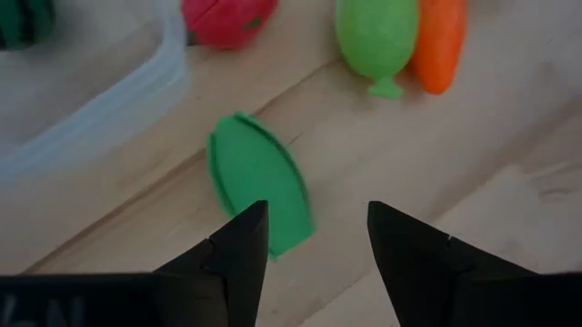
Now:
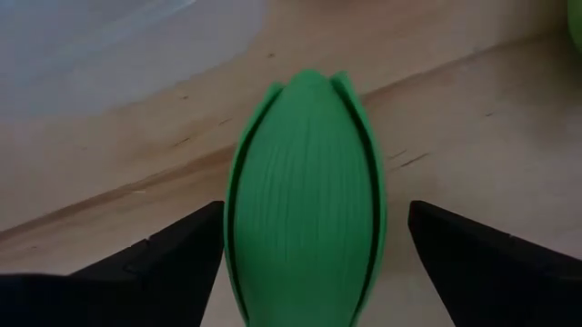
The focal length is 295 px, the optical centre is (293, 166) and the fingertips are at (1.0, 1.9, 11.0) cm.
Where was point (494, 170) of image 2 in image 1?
[339, 134]
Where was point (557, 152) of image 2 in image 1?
[366, 119]
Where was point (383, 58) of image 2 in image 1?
[262, 87]
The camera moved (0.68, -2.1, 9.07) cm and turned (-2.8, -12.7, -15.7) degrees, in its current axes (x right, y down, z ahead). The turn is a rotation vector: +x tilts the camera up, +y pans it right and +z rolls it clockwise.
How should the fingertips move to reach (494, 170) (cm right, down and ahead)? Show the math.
Match in image 1: (339, 134)
Lens distortion: small
With the camera's turn undone = (339, 134) rotated by (2.8, 12.7, 15.7) degrees = (419, 141)
Parallax in x = 419 - 494 = -75 px
Pixels from centre = 419 - 293 = 126 px
Depth = (focal length × move right - pixels from centre × move ahead) / parallax = (295 × 0.68 - 126 × 9.07) / (-75) = (200.6 - 1142.82) / (-75) = -942.22 / (-75) = 12.6 cm
Right of the camera = (x - centre x) × depth / focal length = (494 - 293) × 12.6 / 295 = 8.6 cm
Down from the camera = (y - centre y) × depth / focal length = (170 - 166) × 12.6 / 295 = 0.2 cm
Offset = (right, down, depth) - fingertips = (8.6, 0.2, 12.6) - (1.0, 1.9, 11.0) = (7.6, -1.7, 1.6) cm
Is that point where the fingertips would close? no
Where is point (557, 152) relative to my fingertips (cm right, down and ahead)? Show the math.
Match in image 1: (366, 119)
Lens distortion: small
With the camera's turn undone = (366, 119) rotated by (2.8, 12.7, 15.7) degrees = (454, 133)
Parallax in x = 454 - 557 = -103 px
Pixels from centre = 454 - 293 = 161 px
Depth = (focal length × move right - pixels from centre × move ahead) / parallax = (295 × 0.68 - 161 × 9.07) / (-103) = (200.6 - 1460.27) / (-103) = -1259.67 / (-103) = 12.2 cm
Right of the camera ≈ 11.1 cm
Down from the camera ≈ -0.6 cm
Offset = (right, down, depth) - fingertips = (11.1, -0.6, 12.2) - (1.0, 1.9, 11.0) = (10.1, -2.5, 1.2) cm
Is that point where the fingertips would close? no
